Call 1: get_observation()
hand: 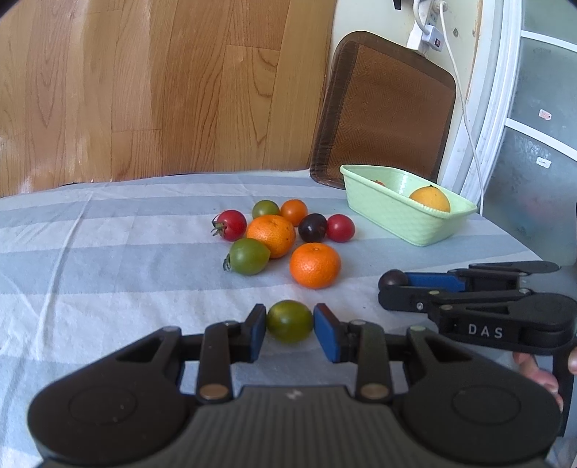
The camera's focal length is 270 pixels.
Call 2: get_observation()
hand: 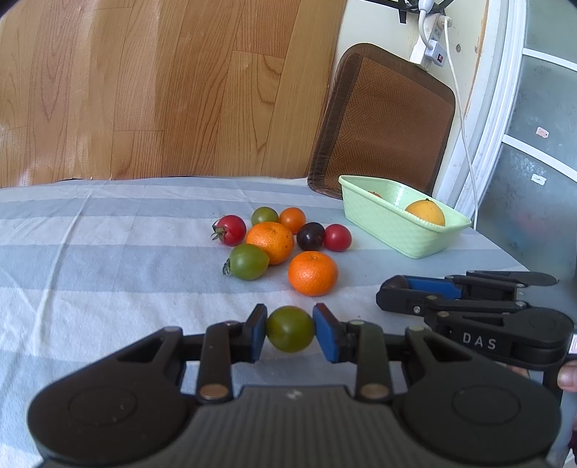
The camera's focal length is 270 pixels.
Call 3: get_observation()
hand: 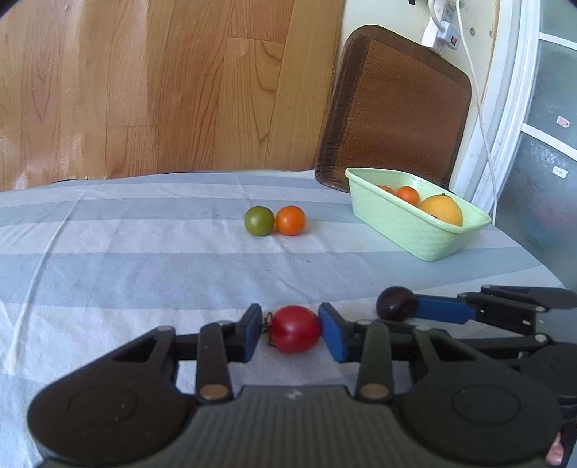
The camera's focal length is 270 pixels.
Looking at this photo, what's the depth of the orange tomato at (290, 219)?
10.1 inches
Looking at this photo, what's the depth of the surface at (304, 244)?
10.1 inches
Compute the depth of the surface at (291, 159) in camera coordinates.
18.4 inches
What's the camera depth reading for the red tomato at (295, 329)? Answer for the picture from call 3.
5.3 inches
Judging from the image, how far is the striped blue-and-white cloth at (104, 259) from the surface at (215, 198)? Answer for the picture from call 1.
6.8 inches
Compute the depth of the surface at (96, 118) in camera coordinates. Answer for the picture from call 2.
12.7 inches
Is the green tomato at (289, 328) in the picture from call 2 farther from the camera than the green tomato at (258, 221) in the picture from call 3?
no
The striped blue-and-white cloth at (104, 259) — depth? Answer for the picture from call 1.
7.5 inches
